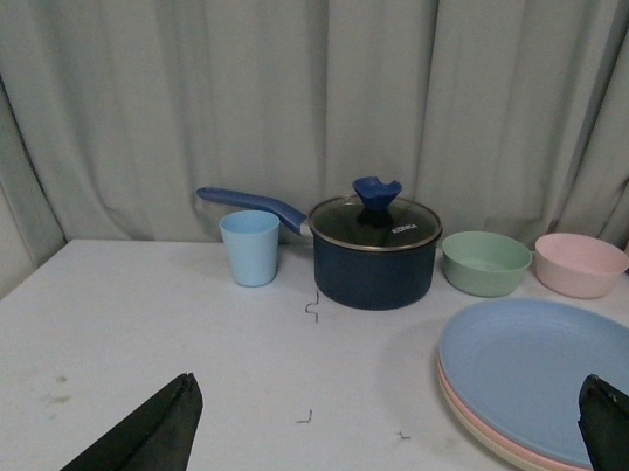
Give the horizontal offset in the image from the fingertips to the blue plate at <518, 358>. I need it in cm. No need to be exact. Say it as you would aloud.
Answer: right by eighteen centimetres
Still short of the pot at <373, 272> after the jaws advance 70 centimetres straight ahead?
Answer: no
How far forward is the blue plate at <518, 358>, measured from the fingertips along where the gripper points, in cm? No need to be exact. Say it as you would aloud.
Answer: thirty-one centimetres
